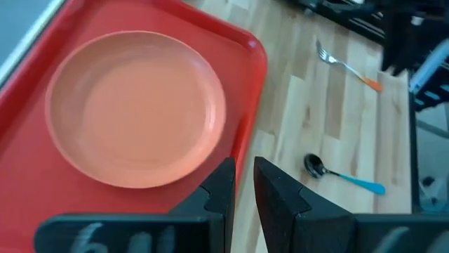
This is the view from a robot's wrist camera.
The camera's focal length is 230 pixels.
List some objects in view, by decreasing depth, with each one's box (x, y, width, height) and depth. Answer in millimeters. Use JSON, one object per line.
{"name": "fork with orange handle", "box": [316, 40, 66, 52], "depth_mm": 533}
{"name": "spoon with blue handle", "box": [304, 154, 82, 41], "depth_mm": 416}
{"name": "orange plate", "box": [45, 31, 181, 157], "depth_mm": 363}
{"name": "red tray", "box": [0, 0, 267, 252], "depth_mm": 302}

